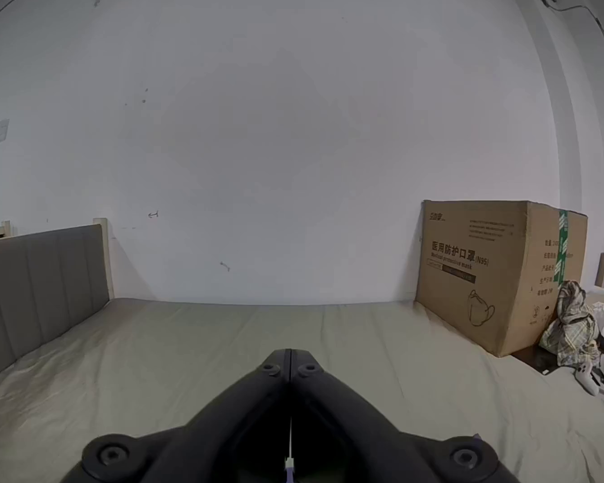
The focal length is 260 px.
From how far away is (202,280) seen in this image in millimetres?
1071

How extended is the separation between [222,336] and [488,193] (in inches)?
59.21

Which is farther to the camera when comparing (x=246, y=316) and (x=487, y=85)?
(x=487, y=85)

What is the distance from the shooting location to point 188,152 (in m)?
0.99

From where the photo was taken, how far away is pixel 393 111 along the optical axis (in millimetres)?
1073

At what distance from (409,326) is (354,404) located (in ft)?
3.11

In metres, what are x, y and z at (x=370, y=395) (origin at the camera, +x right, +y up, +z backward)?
(0.163, -0.360, -0.516)

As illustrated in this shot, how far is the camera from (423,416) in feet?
1.41

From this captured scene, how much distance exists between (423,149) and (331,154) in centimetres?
47.8

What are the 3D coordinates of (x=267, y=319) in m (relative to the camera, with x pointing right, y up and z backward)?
(-0.133, -0.299, -0.946)

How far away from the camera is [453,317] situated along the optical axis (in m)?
0.89

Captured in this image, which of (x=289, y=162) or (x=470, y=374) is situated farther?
(x=289, y=162)

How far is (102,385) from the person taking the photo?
1.388 feet

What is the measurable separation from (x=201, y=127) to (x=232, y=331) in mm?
850

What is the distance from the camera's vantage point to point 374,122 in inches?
42.19

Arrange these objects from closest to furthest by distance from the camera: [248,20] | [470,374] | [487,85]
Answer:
[470,374]
[248,20]
[487,85]

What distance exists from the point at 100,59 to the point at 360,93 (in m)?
1.40

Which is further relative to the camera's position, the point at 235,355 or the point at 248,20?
the point at 248,20

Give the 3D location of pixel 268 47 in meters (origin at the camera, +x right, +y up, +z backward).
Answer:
(-0.146, 0.908, -0.964)

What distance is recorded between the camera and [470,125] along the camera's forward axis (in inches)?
44.29

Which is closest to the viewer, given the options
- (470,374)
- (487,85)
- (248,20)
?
(470,374)

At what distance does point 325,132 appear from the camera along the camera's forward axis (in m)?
1.05

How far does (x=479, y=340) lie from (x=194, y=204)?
1240 mm
